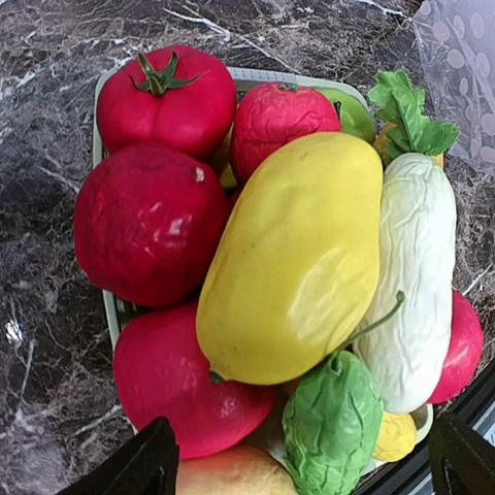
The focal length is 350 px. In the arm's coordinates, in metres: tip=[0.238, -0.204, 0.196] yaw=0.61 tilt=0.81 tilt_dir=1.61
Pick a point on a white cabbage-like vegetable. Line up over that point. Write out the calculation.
White cabbage-like vegetable: pixel (404, 353)
Spot straight below the gripper: (248, 408)
Gap right in the picture ≈ 0.060 m
Gap up in the picture ≈ 0.021 m
Picture right, in the arm's axes = (cos(yaw), sin(yaw)) = (cos(0.61), sin(0.61)) = (0.820, 0.573)
Picture up, in the arm's axes = (-sin(yaw), cos(yaw)) = (-0.573, 0.820)
Move = gap right * picture right + gap up * picture up = 0.060 * (0.820, 0.573) + 0.021 * (-0.573, 0.820) = (0.037, 0.052) m
Goal = tip + move = (0.238, -0.204) + (0.037, 0.052) = (0.275, -0.152) m
Distance to move = sqrt(0.037^2 + 0.052^2) = 0.064 m
Already lined up (within 0.02 m)? 0.064 >= 0.02, so no
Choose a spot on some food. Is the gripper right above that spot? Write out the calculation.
Food: pixel (153, 206)
Spot straight below the gripper: (248, 408)
Gap right in the picture ≈ -0.041 m
Gap up in the picture ≈ 0.075 m
Picture right, in the arm's axes = (cos(yaw), sin(yaw)) = (cos(0.61), sin(0.61)) = (0.820, 0.573)
Picture up, in the arm's axes = (-sin(yaw), cos(yaw)) = (-0.573, 0.820)
Move = gap right * picture right + gap up * picture up = -0.041 * (0.820, 0.573) + 0.075 * (-0.573, 0.820) = (-0.077, 0.038) m
Goal = tip + move = (0.238, -0.204) + (-0.077, 0.038) = (0.161, -0.166) m
Distance to move = sqrt((-0.077)^2 + 0.038^2) = 0.086 m
Lined up (within 0.02 m)? 0.086 >= 0.02, so no
